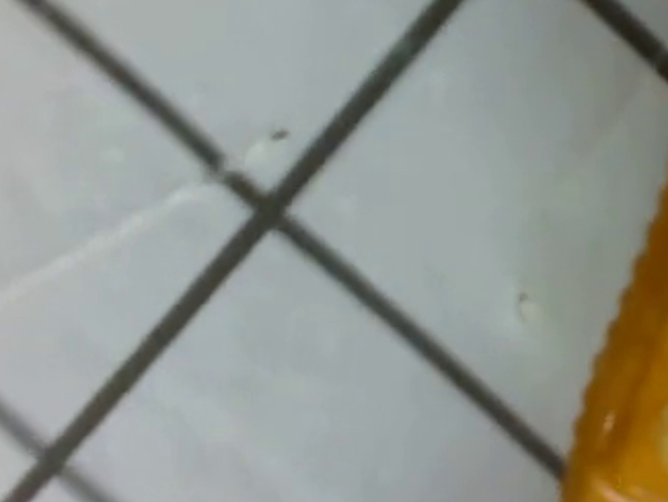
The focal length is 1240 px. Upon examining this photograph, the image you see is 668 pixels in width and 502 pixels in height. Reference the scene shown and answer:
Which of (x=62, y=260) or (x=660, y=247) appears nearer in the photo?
(x=660, y=247)

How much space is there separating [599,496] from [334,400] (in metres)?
0.035

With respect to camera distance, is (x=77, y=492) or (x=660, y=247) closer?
(x=660, y=247)

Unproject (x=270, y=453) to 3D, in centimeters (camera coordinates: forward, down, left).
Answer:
(14.4, 2.3, 0.7)

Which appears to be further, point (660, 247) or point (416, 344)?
point (416, 344)

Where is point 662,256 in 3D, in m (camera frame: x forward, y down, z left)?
(0.117, 0.000, -0.031)

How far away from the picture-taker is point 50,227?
5.65 inches

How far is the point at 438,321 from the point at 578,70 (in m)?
0.031

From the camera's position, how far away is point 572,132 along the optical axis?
0.434ft

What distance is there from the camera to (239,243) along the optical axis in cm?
13.9

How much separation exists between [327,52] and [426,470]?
48 mm

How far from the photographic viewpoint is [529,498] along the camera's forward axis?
14.0cm

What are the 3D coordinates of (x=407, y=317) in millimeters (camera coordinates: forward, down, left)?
(138, 7, -8)

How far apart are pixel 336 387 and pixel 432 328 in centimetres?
1.3

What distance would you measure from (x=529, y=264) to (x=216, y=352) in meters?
0.037

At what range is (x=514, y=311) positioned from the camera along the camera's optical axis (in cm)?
13.7

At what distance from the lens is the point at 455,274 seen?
0.449ft

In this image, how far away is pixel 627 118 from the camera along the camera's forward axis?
13.1 cm

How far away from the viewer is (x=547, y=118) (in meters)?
0.132

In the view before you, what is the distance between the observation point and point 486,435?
13.9 cm
